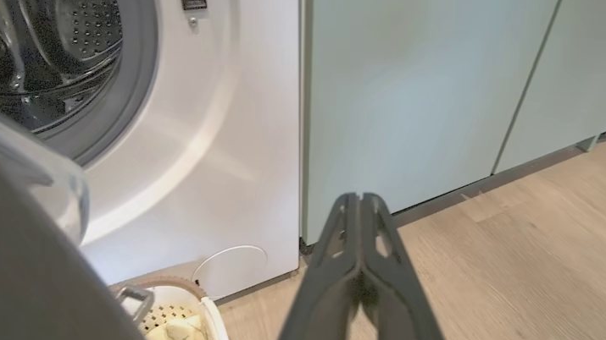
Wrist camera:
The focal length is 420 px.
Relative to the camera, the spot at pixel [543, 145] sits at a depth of 33.7 inches.
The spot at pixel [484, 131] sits 27.7 inches from the camera.
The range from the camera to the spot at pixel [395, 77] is 20.6 inches.
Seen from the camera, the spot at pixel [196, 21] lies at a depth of 15.4 inches.
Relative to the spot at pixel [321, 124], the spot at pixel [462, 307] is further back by 6.7 inches.
